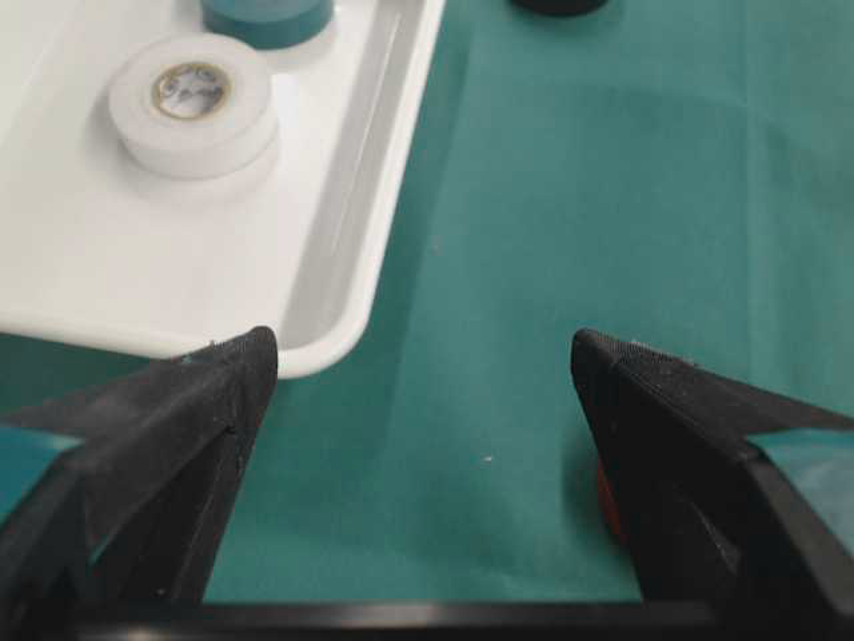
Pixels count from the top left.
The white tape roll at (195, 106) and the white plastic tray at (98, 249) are 0.08 m apart.
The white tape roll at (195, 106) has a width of 0.07 m.
